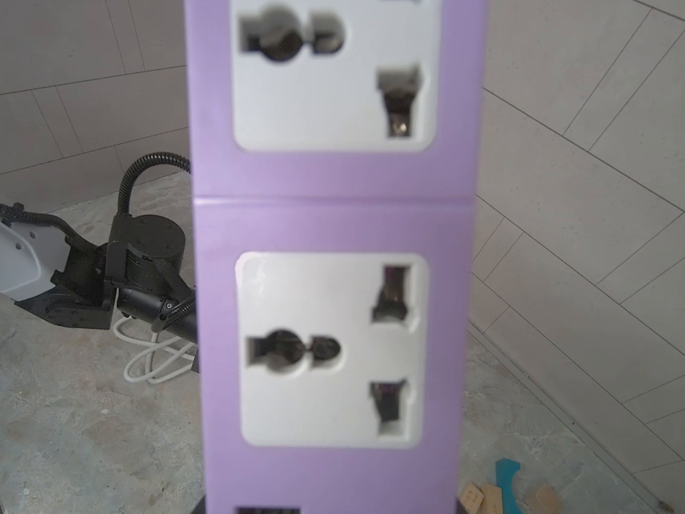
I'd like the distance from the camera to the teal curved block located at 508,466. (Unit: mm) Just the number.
506
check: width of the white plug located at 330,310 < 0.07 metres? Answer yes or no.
Yes.
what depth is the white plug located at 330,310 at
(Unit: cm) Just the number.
6.4
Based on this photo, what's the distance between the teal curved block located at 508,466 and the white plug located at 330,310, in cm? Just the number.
57.1
